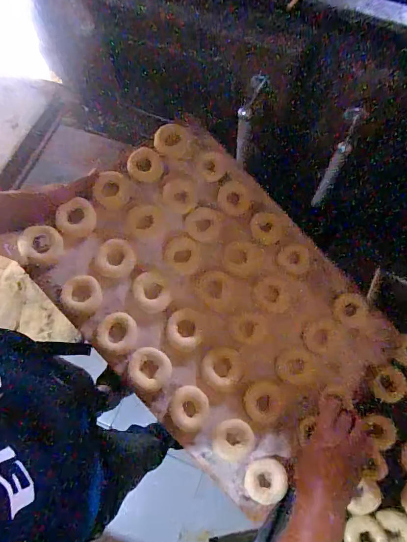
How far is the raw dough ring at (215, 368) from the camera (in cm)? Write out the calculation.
Edge pixels: (223, 348), (223, 390)
Physical size ≈ 7.1 cm
Apparent size = 390 - 348 = 42 px
Focal length ≈ 360 px
Distance from the camera = focal length * physical size / apparent size = 360 * 7.1 / 42 = 60.9 cm
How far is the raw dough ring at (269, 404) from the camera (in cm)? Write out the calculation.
Edge pixels: (263, 381), (263, 424)
Physical size ≈ 7.2 cm
Apparent size = 424 - 381 = 43 px
Distance from the camera = focal length * physical size / apparent size = 360 * 7.2 / 43 = 60.3 cm
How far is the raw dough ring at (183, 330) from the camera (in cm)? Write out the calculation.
Edge pixels: (184, 309), (184, 351)
Physical size ≈ 7.1 cm
Apparent size = 351 - 309 = 42 px
Distance from the camera = focal length * physical size / apparent size = 360 * 7.1 / 42 = 60.9 cm
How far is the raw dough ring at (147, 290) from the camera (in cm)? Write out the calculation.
Edge pixels: (151, 272), (151, 313)
Physical size ≈ 6.9 cm
Apparent size = 313 - 272 = 41 px
Distance from the camera = focal length * physical size / apparent size = 360 * 6.9 / 41 = 60.6 cm
